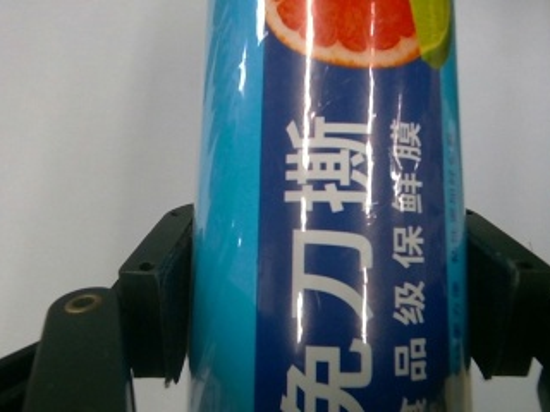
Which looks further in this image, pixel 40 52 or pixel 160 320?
pixel 40 52

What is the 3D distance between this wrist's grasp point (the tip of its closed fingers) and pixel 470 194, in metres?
0.112

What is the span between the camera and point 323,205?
0.065 meters

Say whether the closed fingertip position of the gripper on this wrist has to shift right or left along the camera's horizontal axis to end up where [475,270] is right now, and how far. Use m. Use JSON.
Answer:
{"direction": "right", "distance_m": 0.032}

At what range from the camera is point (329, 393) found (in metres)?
0.061

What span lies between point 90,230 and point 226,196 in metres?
0.162

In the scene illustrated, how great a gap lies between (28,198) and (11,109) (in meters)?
0.061

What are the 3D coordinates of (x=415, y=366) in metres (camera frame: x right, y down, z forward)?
(0.024, 0.028, 0.064)

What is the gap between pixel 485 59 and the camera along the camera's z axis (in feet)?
0.651

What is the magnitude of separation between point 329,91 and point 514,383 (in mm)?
169

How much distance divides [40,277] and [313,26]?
7.94 inches

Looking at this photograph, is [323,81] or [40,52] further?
[40,52]

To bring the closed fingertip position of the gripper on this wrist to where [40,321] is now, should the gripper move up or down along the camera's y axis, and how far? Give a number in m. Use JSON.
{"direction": "down", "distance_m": 0.053}

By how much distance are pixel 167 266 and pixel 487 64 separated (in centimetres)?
20.4

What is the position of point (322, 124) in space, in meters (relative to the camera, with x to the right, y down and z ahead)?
(0.009, -0.015, 0.067)

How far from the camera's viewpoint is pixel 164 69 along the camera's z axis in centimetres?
22.2

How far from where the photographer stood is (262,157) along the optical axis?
0.225 feet

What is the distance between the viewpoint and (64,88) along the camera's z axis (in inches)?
8.96

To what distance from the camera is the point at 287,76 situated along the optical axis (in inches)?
2.72

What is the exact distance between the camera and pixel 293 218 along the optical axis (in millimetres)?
66

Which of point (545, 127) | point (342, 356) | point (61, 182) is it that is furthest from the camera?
point (61, 182)

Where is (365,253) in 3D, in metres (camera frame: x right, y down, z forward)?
(0.016, 0.008, 0.064)

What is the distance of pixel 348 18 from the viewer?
6.9 centimetres

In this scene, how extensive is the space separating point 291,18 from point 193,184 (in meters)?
0.143

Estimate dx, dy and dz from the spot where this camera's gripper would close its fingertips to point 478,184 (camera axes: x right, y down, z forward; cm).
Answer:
(9.1, -1.8, 7.1)

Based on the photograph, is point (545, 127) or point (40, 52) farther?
point (40, 52)

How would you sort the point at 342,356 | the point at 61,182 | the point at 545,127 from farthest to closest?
the point at 61,182 > the point at 545,127 > the point at 342,356
